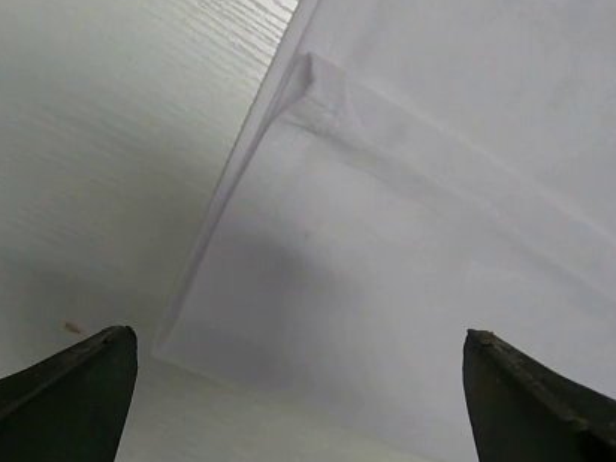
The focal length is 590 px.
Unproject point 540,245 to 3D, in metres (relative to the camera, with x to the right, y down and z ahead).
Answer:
(0.099, 0.007, 0.248)

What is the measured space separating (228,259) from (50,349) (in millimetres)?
79

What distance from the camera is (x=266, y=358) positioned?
0.243m

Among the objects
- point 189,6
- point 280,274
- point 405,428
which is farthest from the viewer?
point 405,428

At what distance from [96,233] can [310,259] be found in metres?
0.082

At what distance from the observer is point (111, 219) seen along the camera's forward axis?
0.724 feet

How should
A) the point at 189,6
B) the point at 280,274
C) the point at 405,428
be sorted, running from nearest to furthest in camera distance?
1. the point at 189,6
2. the point at 280,274
3. the point at 405,428

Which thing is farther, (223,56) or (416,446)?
(416,446)

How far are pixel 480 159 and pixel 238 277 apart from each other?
10.7cm

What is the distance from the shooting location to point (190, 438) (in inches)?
9.71

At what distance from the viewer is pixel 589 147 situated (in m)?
0.241

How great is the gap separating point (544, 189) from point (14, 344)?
22.2cm

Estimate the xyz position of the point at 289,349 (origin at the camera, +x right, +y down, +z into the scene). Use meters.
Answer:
(-0.008, 0.050, 0.243)

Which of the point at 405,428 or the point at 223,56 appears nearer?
the point at 223,56

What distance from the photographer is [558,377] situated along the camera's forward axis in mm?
103

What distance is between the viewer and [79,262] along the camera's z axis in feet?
0.731

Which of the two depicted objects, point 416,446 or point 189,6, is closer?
point 189,6

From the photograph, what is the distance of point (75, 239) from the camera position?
221 mm

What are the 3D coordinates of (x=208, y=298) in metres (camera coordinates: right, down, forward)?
(-0.039, 0.027, 0.233)

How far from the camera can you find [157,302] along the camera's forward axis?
23.1cm

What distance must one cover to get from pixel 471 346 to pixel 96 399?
0.286ft

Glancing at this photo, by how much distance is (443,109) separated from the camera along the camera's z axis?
0.229 metres

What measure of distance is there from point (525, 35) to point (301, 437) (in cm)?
18.8
